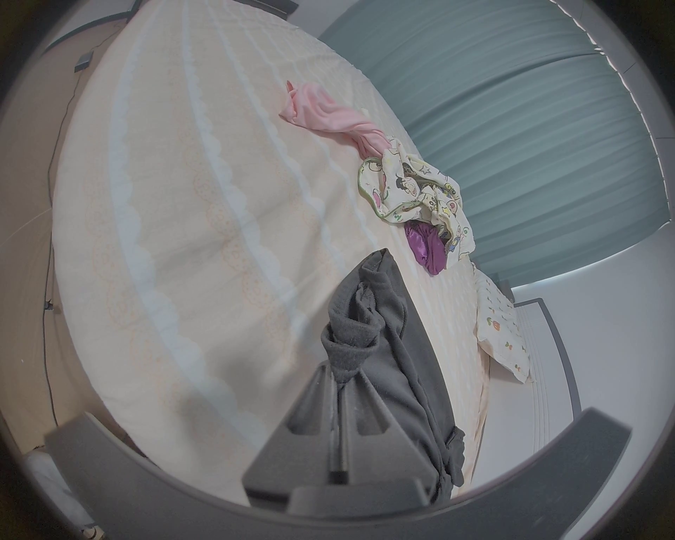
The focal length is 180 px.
Is point 219,185 or is point 167,260 the farther one from the camera?
Point 219,185.
How far away from the viewer does point 251,362 sit (inches)? No need to be exact.
4in.
Give the 3D distance separating point 340,179 and point 446,221. I need it in inches. No need to be exact.
8in.
Report the depth value at point 292,270. I need it in inches. No need to be exact.
6in.
Could you work out the distance between point 251,362 and point 292,270 (inches)? No need to be exact.
3in.
